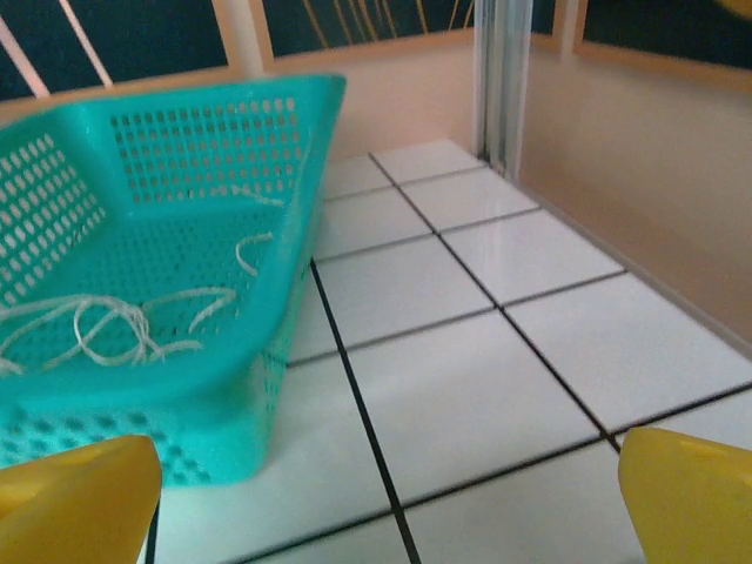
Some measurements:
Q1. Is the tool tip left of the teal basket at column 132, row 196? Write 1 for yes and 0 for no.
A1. 0

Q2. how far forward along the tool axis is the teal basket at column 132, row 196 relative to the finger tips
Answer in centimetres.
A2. 35.1 centimetres

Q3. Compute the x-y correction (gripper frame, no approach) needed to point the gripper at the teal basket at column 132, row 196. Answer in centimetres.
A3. left 22.9 centimetres; down 4.4 centimetres

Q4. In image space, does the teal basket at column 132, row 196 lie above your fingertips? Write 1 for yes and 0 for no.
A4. 1

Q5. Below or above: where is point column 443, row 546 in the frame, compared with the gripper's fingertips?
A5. below

